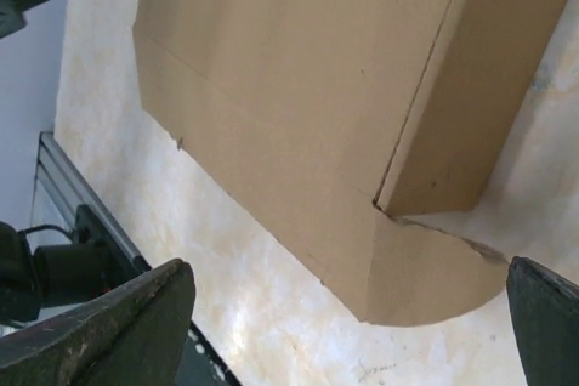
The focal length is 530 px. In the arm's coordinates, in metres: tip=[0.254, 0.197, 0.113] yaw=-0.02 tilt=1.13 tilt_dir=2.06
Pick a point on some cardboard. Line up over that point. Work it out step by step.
Cardboard: pixel (347, 20)
Going straight down, the gripper lands at: (466, 258)
Gap right in the picture ≈ -0.038 m
Gap up in the picture ≈ 0.090 m
Picture right, in the arm's axes = (cos(yaw), sin(yaw)) = (cos(-0.02), sin(-0.02)) = (1.000, -0.020)
Picture up, in the arm's axes = (-sin(yaw), cos(yaw)) = (0.020, 1.000)
Move = gap right × picture right + gap up × picture up = -0.038 × (1.000, -0.020) + 0.090 × (0.020, 1.000) = (-0.036, 0.091) m
Target = tip + move = (0.254, 0.197) + (-0.036, 0.091) = (0.218, 0.288) m
Distance to move = √((-0.036)² + 0.091²) = 0.098 m
Already lined up (within 0.02 m)? 0.098 ≥ 0.02, so no
